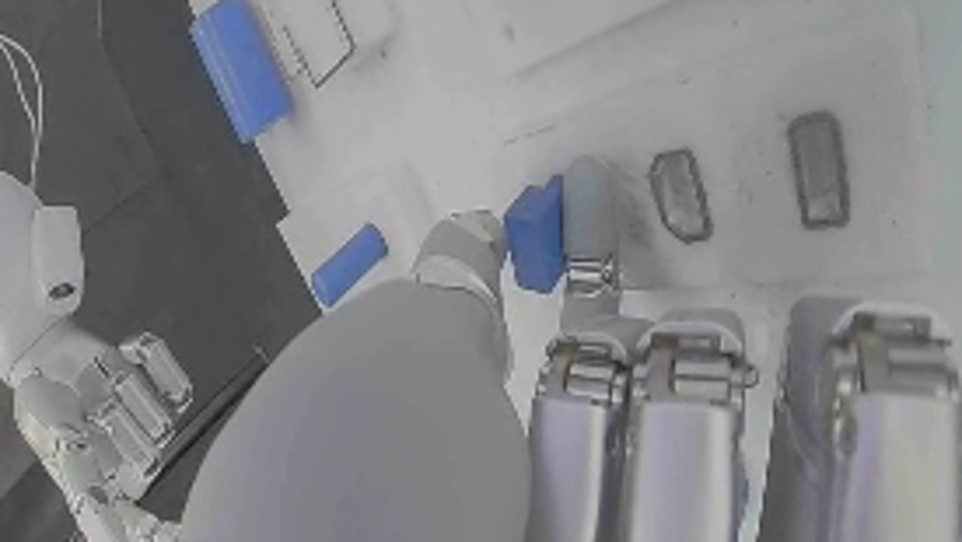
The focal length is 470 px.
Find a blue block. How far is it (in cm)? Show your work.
Pixel: (229, 36)
Endpoints: (213, 5), (267, 123)
Size in pixels = √((267 − 213)² + (123 − 5)²) = 130 px
True size ≈ 5.9 cm
Depth = focal length × true size / size in pixels = 470 × 5.9 / 130 = 21.3 cm
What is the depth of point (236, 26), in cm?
21.2
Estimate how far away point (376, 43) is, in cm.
18.0
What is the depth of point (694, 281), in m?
0.133
